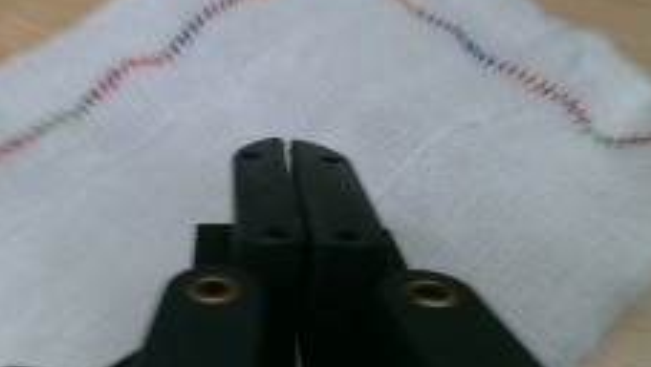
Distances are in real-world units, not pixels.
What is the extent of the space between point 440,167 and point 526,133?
0.023m

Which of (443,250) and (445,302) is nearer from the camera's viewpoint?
(445,302)

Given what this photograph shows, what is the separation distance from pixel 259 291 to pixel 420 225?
0.241 ft

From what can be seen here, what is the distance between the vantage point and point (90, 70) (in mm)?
158

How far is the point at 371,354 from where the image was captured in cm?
7.5

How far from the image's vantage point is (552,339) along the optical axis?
0.128 m

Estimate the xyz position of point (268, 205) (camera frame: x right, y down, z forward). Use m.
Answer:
(-0.008, 0.003, 0.086)

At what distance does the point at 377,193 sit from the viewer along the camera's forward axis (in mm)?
141

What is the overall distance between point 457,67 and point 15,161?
11.3cm

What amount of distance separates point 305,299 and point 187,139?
0.078 metres

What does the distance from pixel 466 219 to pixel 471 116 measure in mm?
29

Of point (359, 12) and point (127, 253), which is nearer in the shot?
point (127, 253)

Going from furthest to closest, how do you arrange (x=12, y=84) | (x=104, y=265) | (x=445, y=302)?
(x=12, y=84) → (x=104, y=265) → (x=445, y=302)

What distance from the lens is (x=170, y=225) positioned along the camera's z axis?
0.443 ft

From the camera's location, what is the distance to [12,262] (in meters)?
0.128

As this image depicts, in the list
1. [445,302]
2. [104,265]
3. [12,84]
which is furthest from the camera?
[12,84]

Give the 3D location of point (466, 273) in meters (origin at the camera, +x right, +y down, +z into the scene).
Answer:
(0.028, 0.018, 0.133)

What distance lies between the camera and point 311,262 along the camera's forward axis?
79 mm

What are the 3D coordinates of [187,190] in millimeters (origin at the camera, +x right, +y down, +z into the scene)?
(-32, 2, 140)

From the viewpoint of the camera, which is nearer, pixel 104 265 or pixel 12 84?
pixel 104 265

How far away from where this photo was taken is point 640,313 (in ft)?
0.465

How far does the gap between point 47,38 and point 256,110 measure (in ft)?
0.231

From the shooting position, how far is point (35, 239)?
13.0 centimetres
